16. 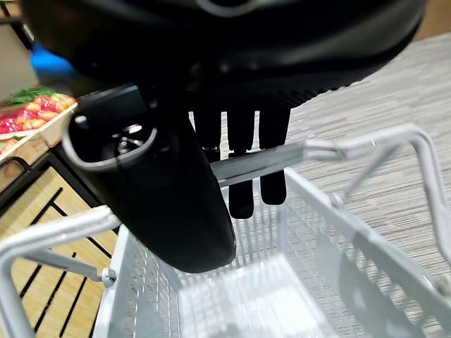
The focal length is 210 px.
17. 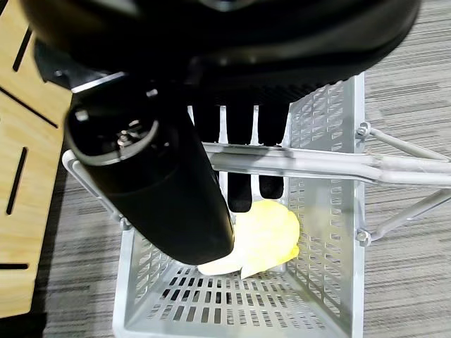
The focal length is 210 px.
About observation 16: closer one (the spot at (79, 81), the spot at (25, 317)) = spot at (79, 81)
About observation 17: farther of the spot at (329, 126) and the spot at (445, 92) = spot at (445, 92)
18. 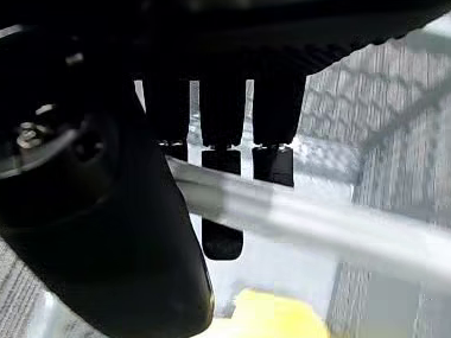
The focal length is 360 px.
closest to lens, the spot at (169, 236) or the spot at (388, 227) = spot at (169, 236)
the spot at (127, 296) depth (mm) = 82
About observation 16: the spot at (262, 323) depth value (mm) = 346
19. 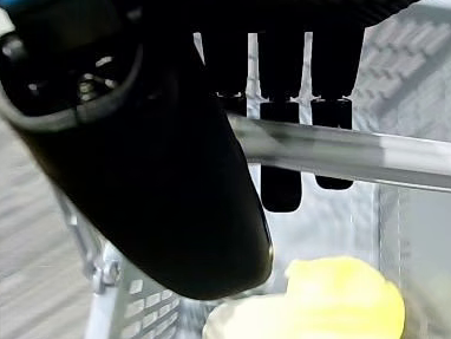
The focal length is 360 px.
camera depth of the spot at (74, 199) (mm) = 70
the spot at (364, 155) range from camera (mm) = 99
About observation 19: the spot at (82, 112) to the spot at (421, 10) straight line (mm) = 312
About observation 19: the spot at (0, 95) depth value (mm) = 63
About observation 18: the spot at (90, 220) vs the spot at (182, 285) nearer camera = spot at (90, 220)
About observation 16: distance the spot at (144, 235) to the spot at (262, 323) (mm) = 361
